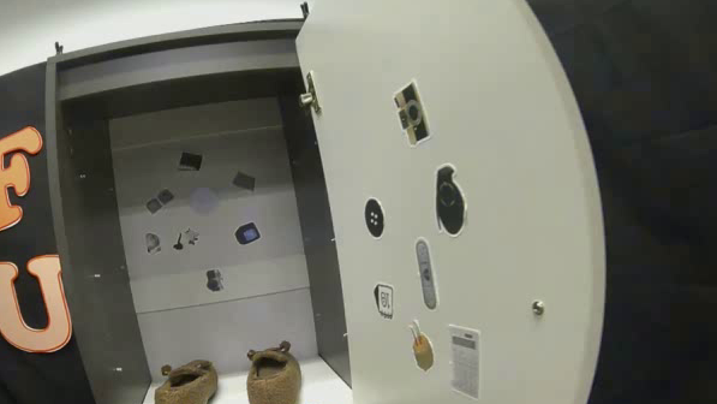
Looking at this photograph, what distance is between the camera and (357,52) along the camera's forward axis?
35.3 cm

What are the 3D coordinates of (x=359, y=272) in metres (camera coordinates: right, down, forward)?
(0.003, 0.087, 0.425)

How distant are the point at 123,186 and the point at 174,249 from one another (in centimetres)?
17.2

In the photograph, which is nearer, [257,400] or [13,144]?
[257,400]

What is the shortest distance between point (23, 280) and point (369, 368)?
841 mm

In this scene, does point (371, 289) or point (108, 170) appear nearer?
point (371, 289)

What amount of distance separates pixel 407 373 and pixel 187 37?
0.514 meters

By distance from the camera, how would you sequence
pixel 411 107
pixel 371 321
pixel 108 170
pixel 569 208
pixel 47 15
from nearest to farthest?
pixel 569 208
pixel 411 107
pixel 371 321
pixel 108 170
pixel 47 15

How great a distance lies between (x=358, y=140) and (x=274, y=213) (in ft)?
1.312

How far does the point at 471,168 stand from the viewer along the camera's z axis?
0.245 metres

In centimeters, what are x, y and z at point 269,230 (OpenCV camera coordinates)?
(-16.8, 6.1, 73.3)

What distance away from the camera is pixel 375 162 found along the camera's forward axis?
363 mm

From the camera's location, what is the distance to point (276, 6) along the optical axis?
1167 millimetres

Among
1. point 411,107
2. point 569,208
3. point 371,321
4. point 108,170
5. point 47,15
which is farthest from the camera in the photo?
point 47,15

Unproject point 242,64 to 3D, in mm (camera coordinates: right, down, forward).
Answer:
(-140, -213, 478)

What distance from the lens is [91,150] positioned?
0.512 meters

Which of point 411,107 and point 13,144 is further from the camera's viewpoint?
point 13,144

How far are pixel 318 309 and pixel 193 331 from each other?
0.242 m

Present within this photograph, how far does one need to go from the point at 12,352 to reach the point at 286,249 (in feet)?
2.602

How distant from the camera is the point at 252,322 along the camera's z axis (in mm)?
694

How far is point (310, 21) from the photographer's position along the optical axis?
17.32 inches

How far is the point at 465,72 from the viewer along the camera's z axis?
23.2 cm

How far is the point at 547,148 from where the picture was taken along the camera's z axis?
0.186 metres
